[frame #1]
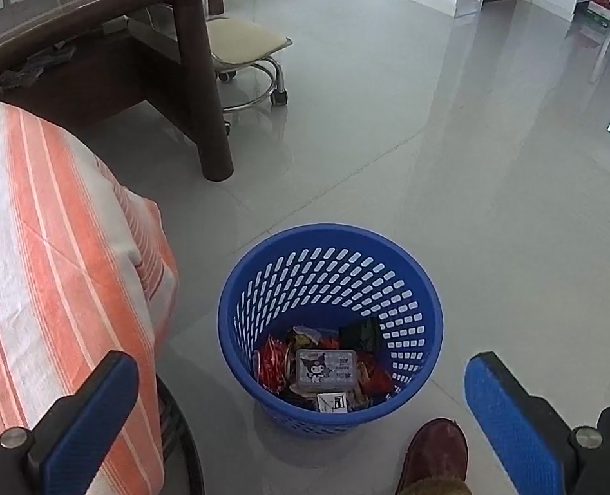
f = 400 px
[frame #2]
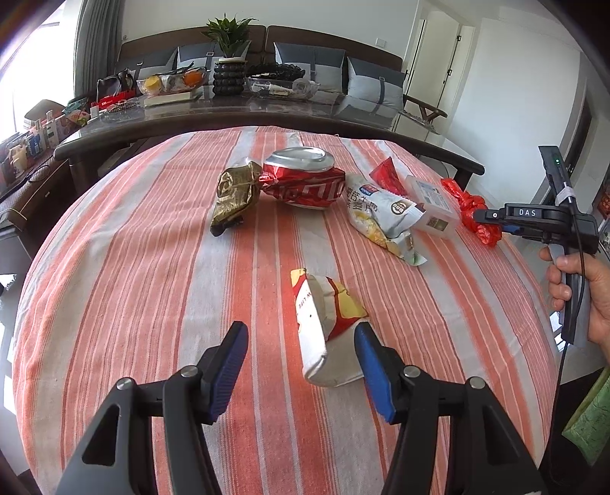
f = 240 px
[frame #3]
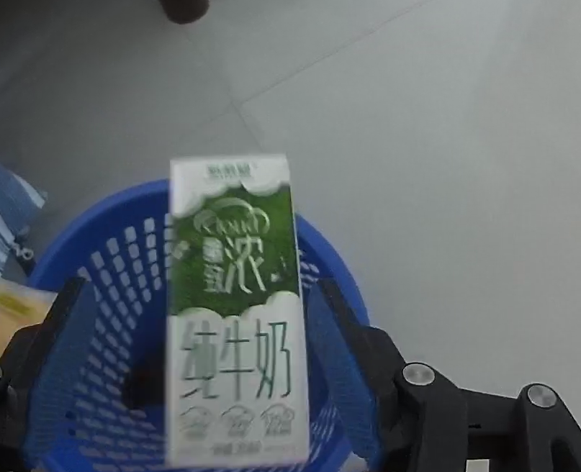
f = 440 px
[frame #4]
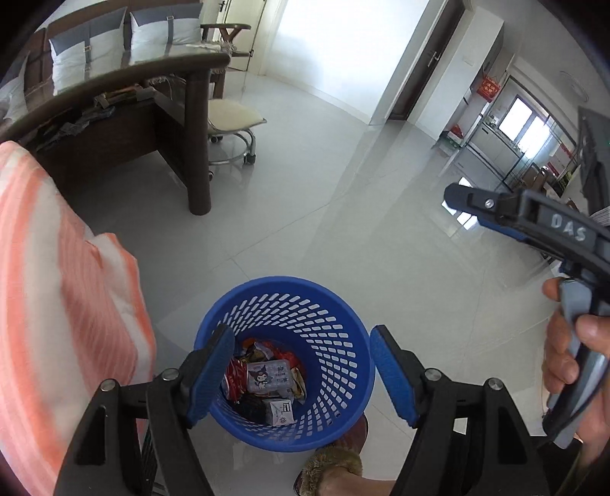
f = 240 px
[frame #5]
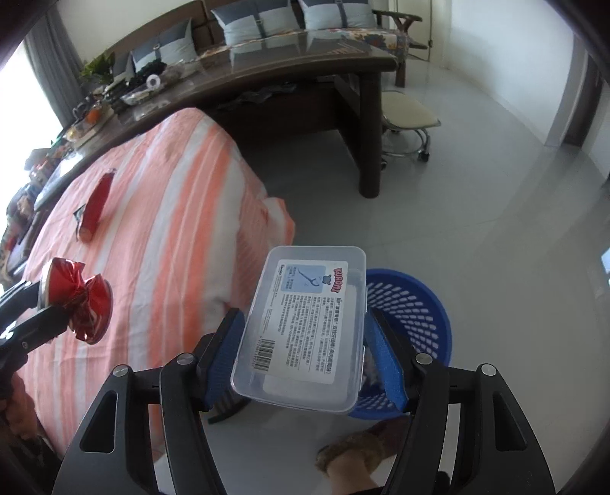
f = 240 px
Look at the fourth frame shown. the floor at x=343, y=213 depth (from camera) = 87.0 cm
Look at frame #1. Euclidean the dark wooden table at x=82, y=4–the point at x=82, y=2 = 1.4 cm
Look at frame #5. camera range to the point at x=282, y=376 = 8.9 cm
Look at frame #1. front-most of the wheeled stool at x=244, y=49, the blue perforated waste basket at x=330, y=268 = The blue perforated waste basket
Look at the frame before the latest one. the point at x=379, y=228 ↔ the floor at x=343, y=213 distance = 16.2 cm
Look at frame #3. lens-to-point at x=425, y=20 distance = 59.4 cm
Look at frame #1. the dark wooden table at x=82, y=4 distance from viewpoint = 44.7 cm
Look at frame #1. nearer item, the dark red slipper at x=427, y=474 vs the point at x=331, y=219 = The dark red slipper at x=427, y=474
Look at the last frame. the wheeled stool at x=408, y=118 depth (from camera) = 66.6 cm
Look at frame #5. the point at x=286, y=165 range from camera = 91.5 cm
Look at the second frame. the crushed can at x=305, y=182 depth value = 19.5 cm
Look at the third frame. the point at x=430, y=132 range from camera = 55.2 cm
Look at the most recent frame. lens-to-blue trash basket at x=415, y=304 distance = 39.3 cm
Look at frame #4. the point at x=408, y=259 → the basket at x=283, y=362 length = 65.2 cm
